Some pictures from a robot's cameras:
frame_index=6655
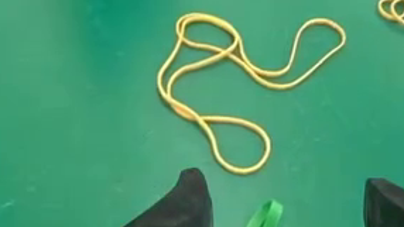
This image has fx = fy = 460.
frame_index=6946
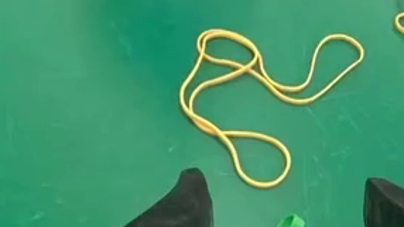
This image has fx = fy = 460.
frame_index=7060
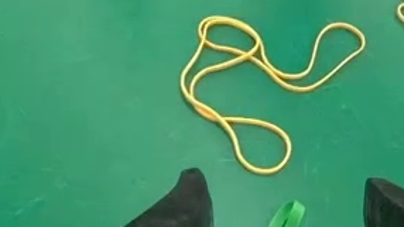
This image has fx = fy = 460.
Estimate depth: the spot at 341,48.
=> Around 12.4 in.
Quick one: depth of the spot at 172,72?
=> Around 11.4 in.
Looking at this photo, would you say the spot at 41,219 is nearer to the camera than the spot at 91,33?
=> Yes.
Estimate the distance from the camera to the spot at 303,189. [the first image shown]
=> Around 9.6 in.
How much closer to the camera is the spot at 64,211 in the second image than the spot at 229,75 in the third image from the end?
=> 2.0 in.
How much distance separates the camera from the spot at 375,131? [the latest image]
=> Around 10.8 in.
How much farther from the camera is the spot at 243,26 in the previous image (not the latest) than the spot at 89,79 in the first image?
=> 2.1 in.
